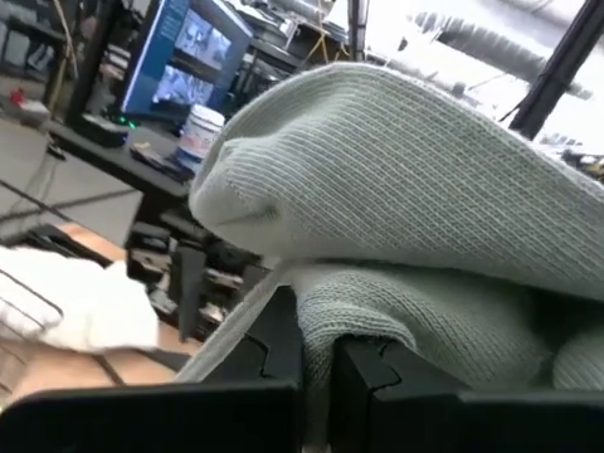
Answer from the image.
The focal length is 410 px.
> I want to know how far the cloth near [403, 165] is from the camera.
88 millimetres or so.
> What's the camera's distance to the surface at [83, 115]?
About 1161 millimetres from the camera.
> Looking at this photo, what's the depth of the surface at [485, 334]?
Depth: 94 millimetres.
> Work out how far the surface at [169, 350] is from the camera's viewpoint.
721 millimetres, roughly.
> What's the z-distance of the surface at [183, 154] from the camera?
1283 millimetres, roughly.
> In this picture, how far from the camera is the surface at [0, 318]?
505 millimetres from the camera.
